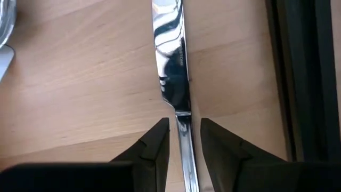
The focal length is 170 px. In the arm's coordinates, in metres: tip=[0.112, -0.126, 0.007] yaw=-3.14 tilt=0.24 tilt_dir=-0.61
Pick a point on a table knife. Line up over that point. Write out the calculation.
Table knife: at (171, 58)
Going straight down, the gripper lands at: (188, 117)
Gap right in the picture ≈ -0.012 m
Gap up in the picture ≈ 0.040 m
Picture right, in the arm's axes = (cos(yaw), sin(yaw)) = (cos(-3.14), sin(-3.14)) = (-1.000, -0.002)
Picture up, in the arm's axes = (-sin(yaw), cos(yaw)) = (0.002, -1.000)
Move = gap right × picture right + gap up × picture up = -0.012 × (-1.000, -0.002) + 0.040 × (0.002, -1.000) = (0.012, -0.040) m
Target = tip + move = (0.112, -0.126) + (0.012, -0.040) = (0.124, -0.166) m
Distance to move = √(0.012² + (-0.040)²) = 0.042 m
Already lined up (within 0.02 m)? 0.042 ≥ 0.02, so no
